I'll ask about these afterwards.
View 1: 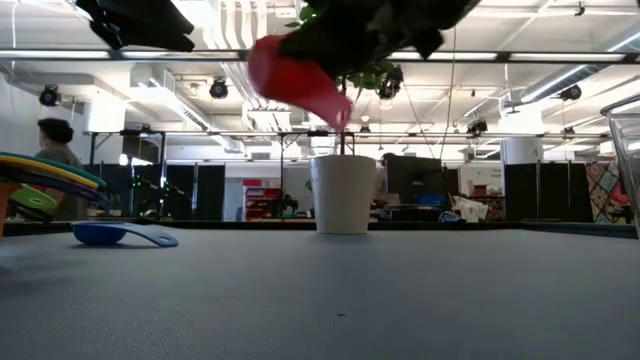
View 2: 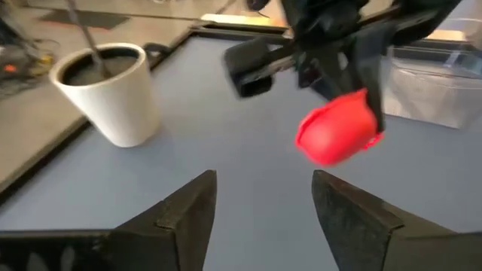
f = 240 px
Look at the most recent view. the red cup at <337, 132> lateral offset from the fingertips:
6 centimeters right
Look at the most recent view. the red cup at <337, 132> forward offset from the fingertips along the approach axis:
7 centimeters
